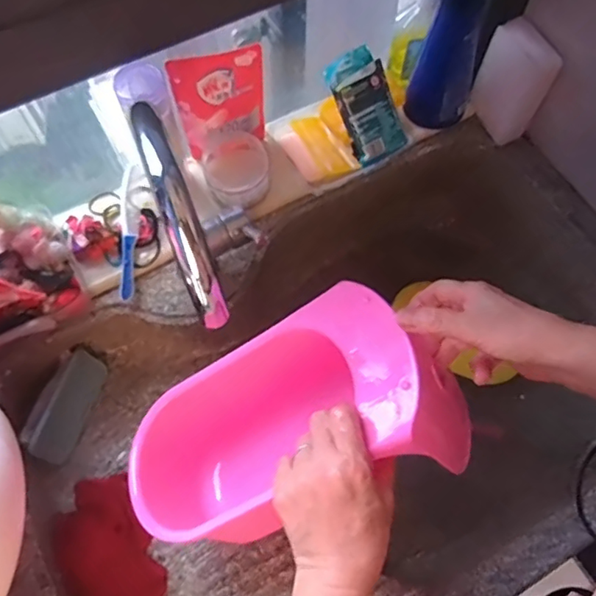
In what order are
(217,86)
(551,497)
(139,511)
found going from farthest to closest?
(551,497) → (217,86) → (139,511)

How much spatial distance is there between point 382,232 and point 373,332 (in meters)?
0.44

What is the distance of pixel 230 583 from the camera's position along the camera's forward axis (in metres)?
0.62

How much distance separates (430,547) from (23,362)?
22.14 inches

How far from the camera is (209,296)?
16.13 inches

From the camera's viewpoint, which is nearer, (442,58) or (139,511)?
(139,511)

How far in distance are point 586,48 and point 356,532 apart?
0.59 m

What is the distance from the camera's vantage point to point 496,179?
0.81 metres

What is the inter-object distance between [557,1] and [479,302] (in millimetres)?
445

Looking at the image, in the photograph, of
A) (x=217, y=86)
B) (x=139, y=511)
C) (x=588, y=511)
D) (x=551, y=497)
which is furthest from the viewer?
(x=551, y=497)

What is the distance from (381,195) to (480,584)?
1.742 feet

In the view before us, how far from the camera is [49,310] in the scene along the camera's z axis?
657 mm

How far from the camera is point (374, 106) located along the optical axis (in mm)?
745

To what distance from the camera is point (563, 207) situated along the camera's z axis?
2.554 feet

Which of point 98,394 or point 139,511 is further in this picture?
point 98,394

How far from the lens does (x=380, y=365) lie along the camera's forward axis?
46.8 centimetres

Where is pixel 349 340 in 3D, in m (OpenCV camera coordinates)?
(0.045, 0.036, 0.485)

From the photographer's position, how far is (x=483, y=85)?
773mm

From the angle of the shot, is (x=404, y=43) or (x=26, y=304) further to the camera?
(x=404, y=43)

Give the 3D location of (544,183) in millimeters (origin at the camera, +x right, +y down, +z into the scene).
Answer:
(347, -161, 793)

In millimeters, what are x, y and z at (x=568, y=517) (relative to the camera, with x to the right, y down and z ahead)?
(295, 240, 616)

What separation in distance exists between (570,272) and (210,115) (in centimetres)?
54.5

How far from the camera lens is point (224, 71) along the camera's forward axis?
26.18 inches
